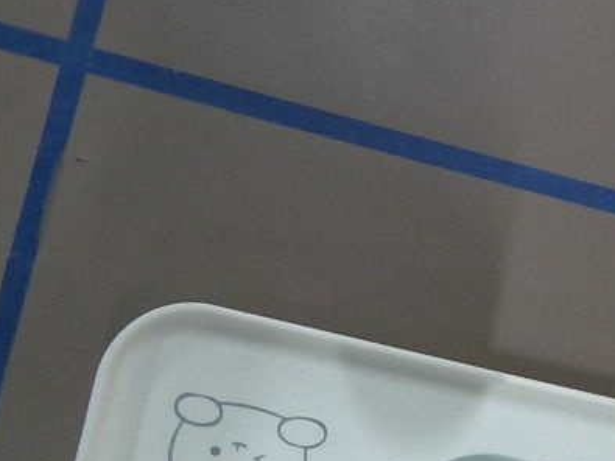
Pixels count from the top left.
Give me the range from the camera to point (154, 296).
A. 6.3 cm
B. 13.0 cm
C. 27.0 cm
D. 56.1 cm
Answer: C
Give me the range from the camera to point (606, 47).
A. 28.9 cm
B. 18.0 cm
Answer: A
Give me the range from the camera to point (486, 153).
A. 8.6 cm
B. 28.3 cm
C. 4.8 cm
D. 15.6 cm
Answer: B
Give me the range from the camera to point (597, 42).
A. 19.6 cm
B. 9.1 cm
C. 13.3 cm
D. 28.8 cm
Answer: D
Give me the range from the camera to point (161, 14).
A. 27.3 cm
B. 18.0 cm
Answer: A
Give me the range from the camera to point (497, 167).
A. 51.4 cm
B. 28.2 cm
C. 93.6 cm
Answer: B
